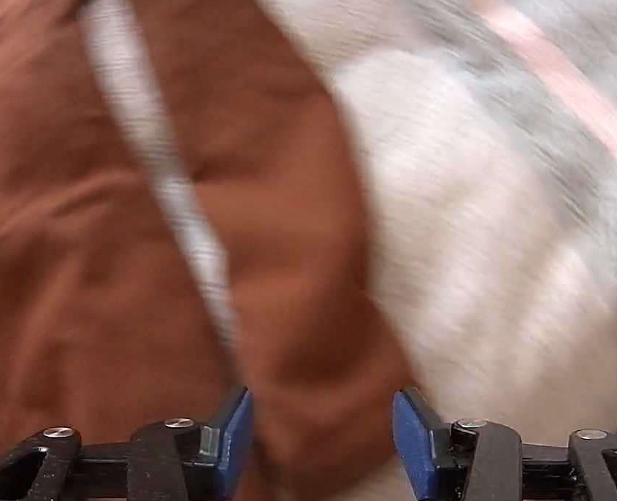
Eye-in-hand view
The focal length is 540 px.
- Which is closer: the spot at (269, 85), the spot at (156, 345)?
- The spot at (156, 345)
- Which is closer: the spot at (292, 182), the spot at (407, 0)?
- The spot at (292, 182)
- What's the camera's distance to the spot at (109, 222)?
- 0.27 m
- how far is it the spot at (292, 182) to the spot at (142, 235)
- 0.08 m
